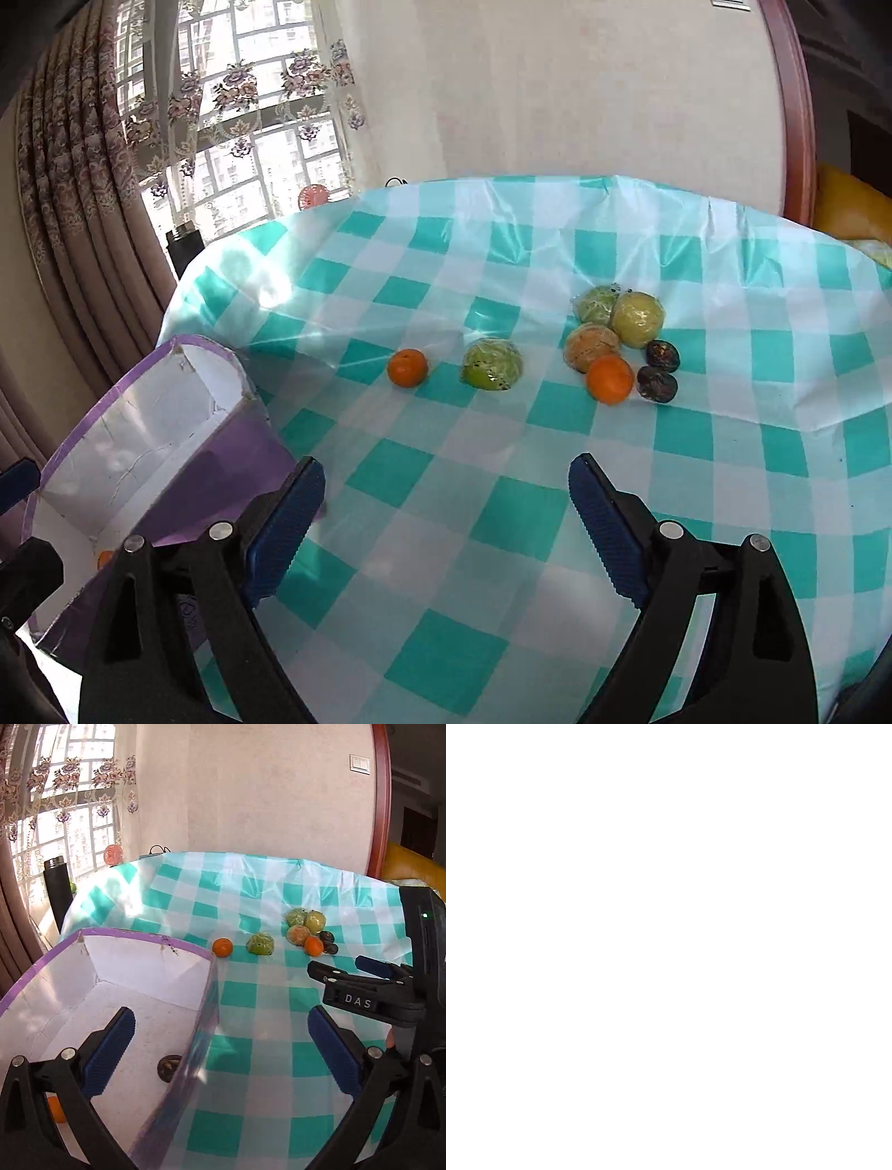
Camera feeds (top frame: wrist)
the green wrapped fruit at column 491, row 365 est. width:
5.8 cm.
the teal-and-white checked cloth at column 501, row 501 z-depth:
23.0 cm.
